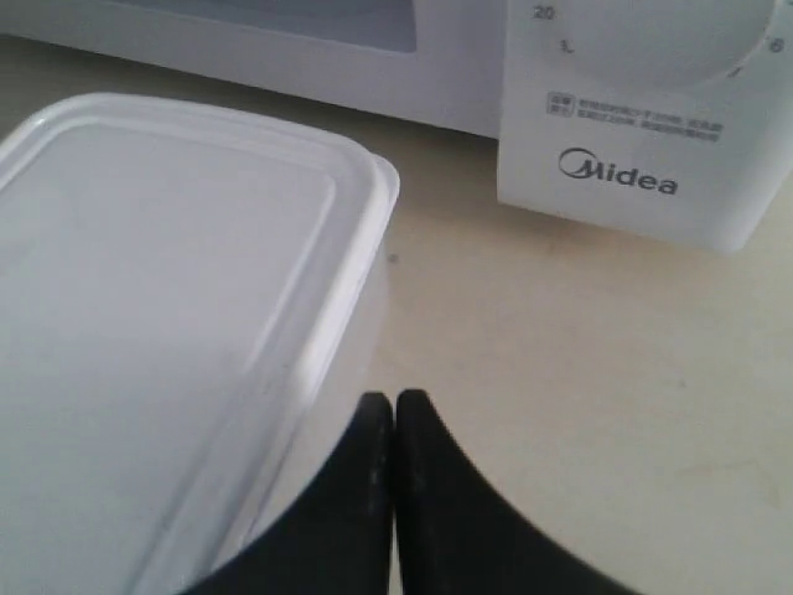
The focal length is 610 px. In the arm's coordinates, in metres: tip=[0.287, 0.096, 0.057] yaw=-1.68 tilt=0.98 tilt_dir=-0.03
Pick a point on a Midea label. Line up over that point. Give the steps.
Midea label: at (618, 174)
Spot straight below the gripper: (413, 525)
Error right in the image ≈ 0.069 m
Error up in the image ≈ 0.095 m
Image right, in the arm's axes = (cos(yaw), sin(yaw)) = (cos(-1.68), sin(-1.68)) = (-0.109, -0.994)
Image up, in the arm's axes = (-sin(yaw), cos(yaw)) = (0.994, -0.109)
Move = error right × image right + error up × image up = 0.069 × (-0.109, -0.994) + 0.095 × (0.994, -0.109) = (0.087, -0.079) m
Goal = tip + move = (0.287, 0.096) + (0.087, -0.079) = (0.374, 0.017) m
Length of the move = √(0.087² + (-0.079)²) = 0.118 m
Lined up before moving (within 0.02 m)? 0.118 ≥ 0.02, so no
